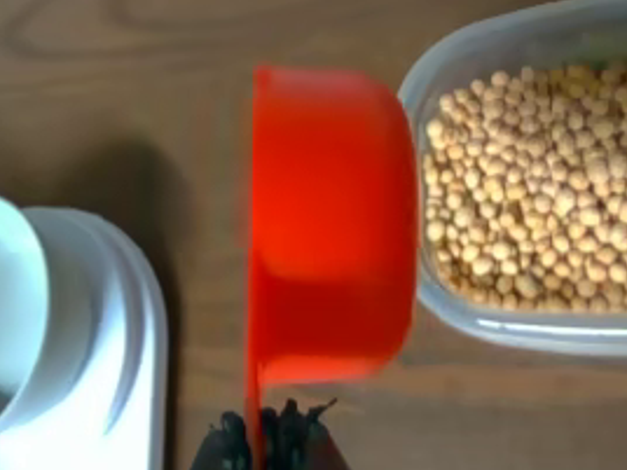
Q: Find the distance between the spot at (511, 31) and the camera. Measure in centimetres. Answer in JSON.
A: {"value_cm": 28.0}
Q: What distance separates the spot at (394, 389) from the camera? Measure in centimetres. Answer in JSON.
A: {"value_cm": 33.7}
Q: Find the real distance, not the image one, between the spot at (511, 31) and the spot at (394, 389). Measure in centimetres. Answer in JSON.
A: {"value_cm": 15.6}
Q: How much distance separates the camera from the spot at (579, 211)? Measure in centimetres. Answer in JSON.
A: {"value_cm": 27.0}
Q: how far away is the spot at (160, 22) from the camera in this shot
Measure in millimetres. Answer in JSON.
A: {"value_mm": 440}
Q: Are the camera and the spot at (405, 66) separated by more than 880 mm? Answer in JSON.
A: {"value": false}
